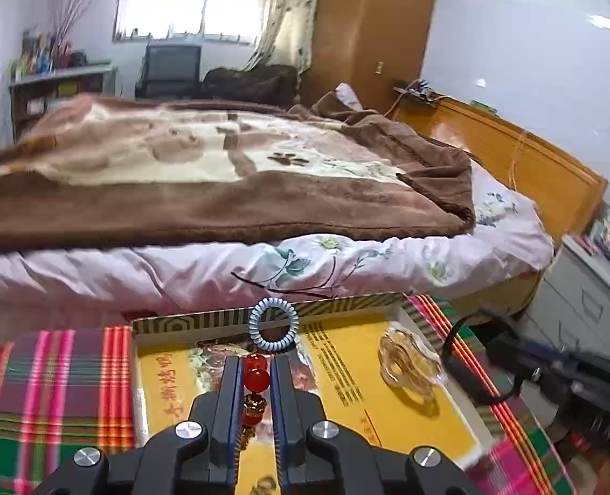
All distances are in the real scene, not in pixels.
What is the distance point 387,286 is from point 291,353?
35.7 cm

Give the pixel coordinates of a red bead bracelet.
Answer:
[256,379]

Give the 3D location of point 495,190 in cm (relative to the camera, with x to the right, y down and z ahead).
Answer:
(76.1, -23.8, 114.9)

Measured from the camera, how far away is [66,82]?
164.0 centimetres

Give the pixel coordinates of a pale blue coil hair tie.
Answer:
(272, 325)

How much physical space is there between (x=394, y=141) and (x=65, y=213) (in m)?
1.409

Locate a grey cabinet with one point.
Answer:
[586, 301]

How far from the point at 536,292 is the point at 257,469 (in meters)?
1.100

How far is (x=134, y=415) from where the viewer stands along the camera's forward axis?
207 mm

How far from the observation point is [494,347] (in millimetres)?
168

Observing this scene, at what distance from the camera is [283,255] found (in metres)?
0.573

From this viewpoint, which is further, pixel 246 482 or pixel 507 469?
pixel 507 469

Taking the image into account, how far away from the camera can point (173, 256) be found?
0.499m

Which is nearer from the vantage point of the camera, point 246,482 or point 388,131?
point 246,482

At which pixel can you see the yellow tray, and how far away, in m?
(423,434), 0.275 m

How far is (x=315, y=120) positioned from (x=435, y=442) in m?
1.736

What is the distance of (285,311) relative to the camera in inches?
13.30

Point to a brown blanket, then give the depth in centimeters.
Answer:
(181, 172), 77.4 centimeters

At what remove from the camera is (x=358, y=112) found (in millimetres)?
1778

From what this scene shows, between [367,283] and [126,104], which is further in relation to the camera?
[126,104]

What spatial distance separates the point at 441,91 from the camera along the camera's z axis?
1845 mm

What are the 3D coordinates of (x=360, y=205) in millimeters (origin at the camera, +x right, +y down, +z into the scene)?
(148, -112, 874)
